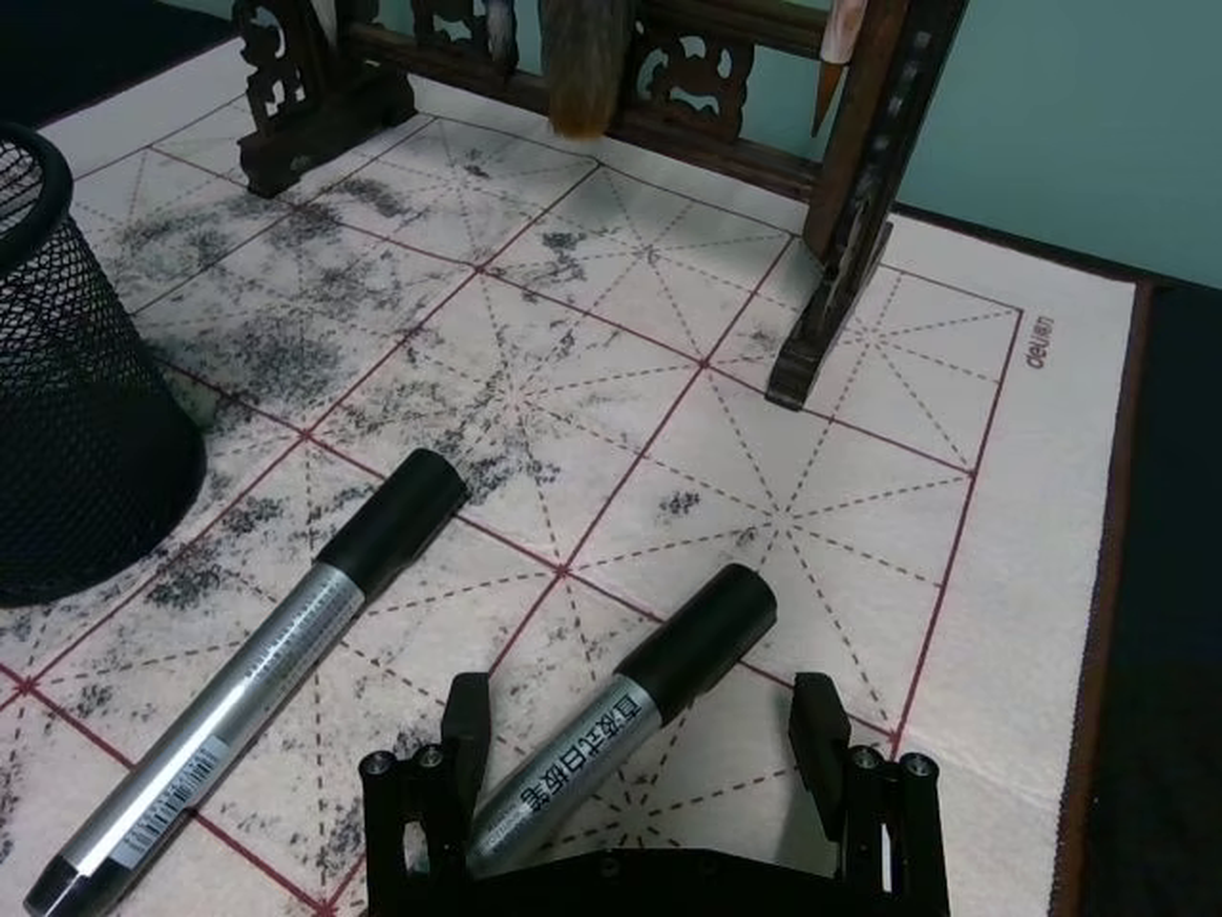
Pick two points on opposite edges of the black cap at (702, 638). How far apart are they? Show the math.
Physical size ≈ 1.9 cm
Edge pixels: (678, 612), (728, 667)
Size in pixels = sqrt((728 - 678)^2 + (667 - 612)^2) = 74 px
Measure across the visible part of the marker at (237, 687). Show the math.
Physical size ≈ 1.6 cm
Edge pixels: (220, 672), (270, 716)
Size in pixels = sqrt((270 - 220)^2 + (716 - 672)^2) = 67 px
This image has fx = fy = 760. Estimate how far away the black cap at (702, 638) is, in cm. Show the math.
Distance = focal length * physical size / size in pixels = 760 * 1.9 / 74 = 19.5 cm
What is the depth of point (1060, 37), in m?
0.30
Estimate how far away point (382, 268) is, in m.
0.31
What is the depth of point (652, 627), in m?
0.21
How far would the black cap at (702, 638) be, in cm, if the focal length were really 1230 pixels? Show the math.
Distance = focal length * physical size / size in pixels = 1230 * 1.9 / 74 = 31.6 cm
